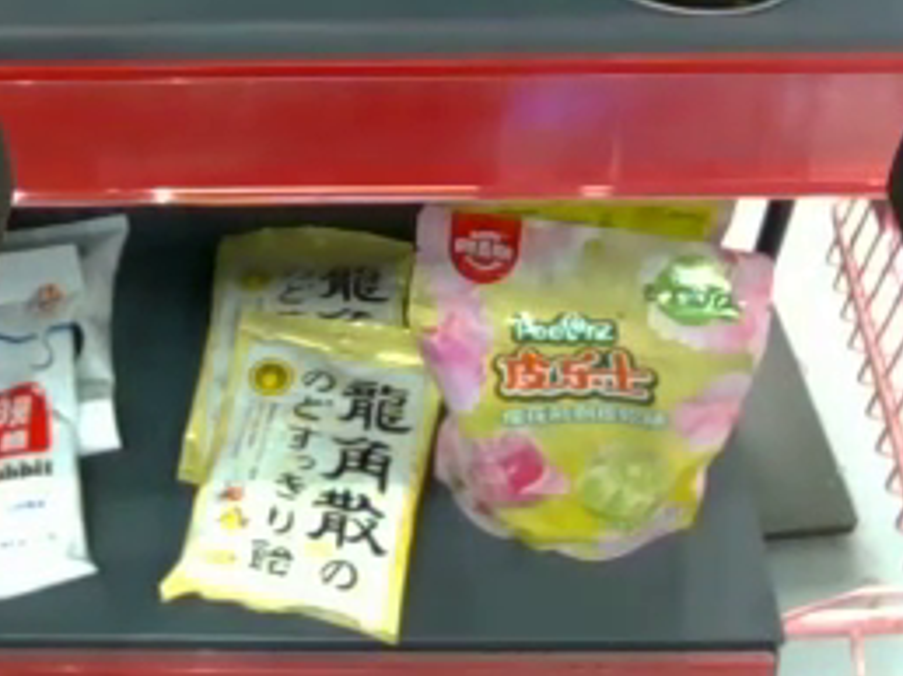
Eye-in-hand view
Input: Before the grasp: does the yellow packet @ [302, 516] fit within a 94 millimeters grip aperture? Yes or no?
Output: No.
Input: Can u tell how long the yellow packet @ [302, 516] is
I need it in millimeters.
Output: 183 millimeters.
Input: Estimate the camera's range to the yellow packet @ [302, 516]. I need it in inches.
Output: 26.5 inches.
